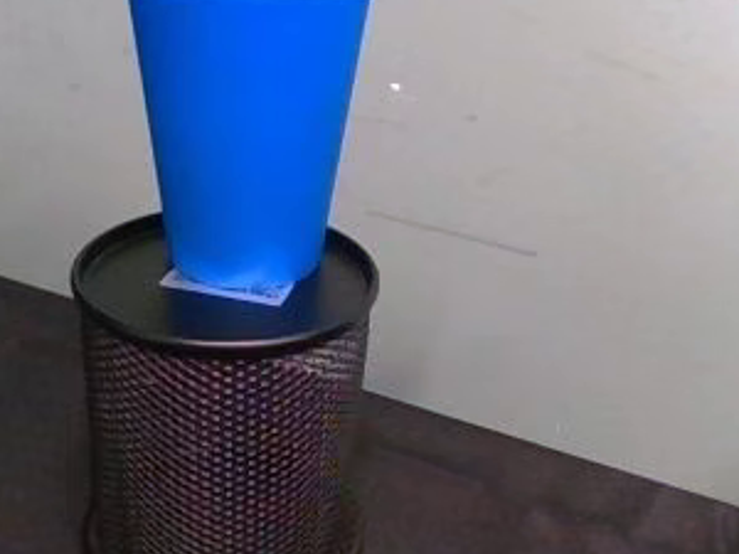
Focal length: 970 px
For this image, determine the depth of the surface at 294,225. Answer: Roughly 25.9 centimeters.
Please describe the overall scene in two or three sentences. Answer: A bright blue, cup-shaped object stands on the flat black top of a dark cylindrical mesh container, with a small piece of printed white paper beneath it. The container rests on a dark surface in front of a pale wall that bears some faint marks.
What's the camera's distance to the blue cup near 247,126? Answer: Roughly 23.8 centimeters.
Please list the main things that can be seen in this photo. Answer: The photo shows a blue cup, a piece of white paper, a black mesh container, a dark surface and a pale wall.
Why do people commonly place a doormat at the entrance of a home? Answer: A doormat allows people to wipe dirt and moisture from their shoes before entering.
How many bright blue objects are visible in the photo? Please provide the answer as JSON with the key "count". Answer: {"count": 1}
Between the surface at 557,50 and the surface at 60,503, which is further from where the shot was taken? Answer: The surface at 557,50.
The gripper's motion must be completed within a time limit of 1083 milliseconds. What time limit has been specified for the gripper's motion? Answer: The specified time limit is 1083 milliseconds.
